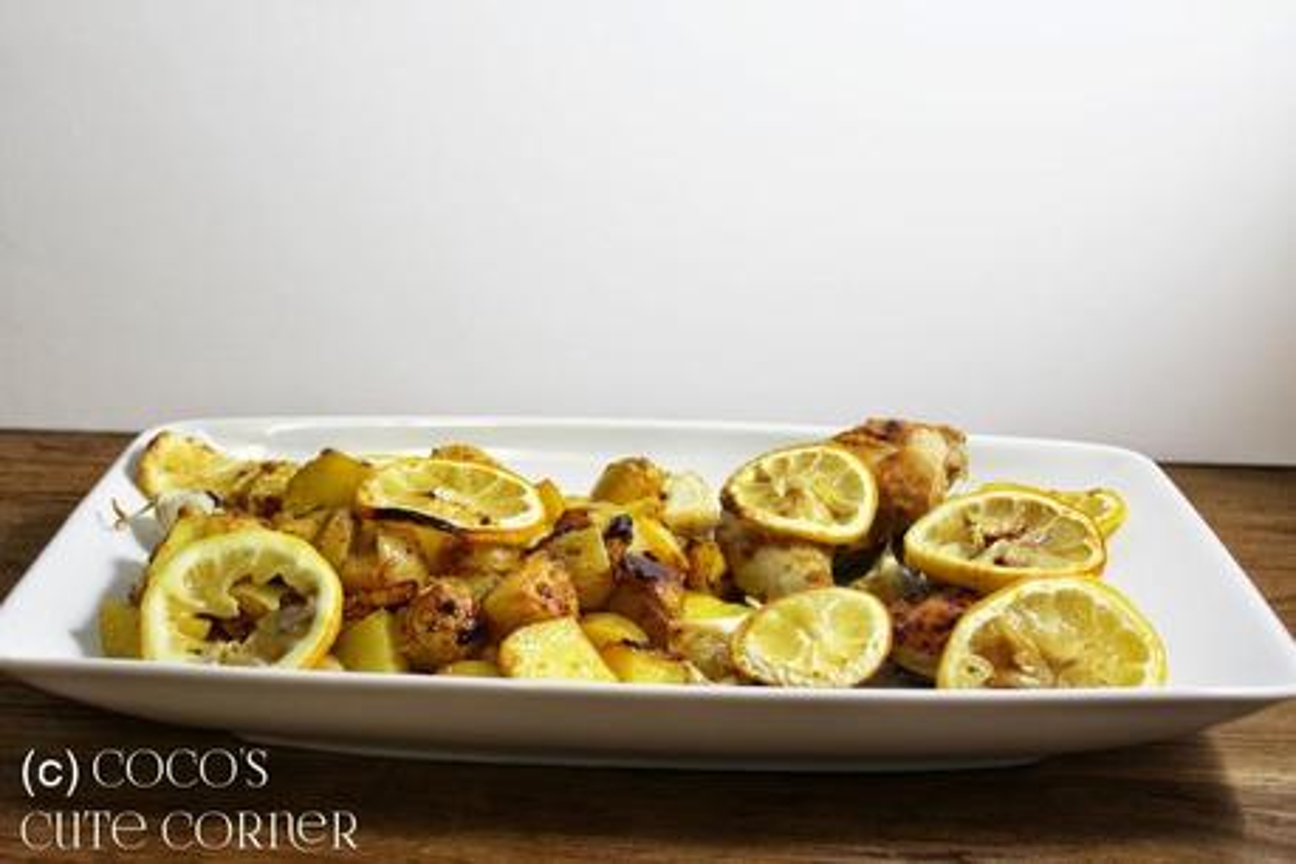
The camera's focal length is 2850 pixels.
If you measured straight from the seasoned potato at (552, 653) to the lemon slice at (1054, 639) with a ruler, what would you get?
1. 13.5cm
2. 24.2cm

1

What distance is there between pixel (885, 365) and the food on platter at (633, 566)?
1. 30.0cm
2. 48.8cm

1

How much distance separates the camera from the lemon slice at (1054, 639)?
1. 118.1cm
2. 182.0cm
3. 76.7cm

3

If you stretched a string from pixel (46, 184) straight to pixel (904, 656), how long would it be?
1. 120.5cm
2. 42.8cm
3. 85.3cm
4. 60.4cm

2

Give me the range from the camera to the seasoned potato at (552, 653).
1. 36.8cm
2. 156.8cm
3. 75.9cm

3

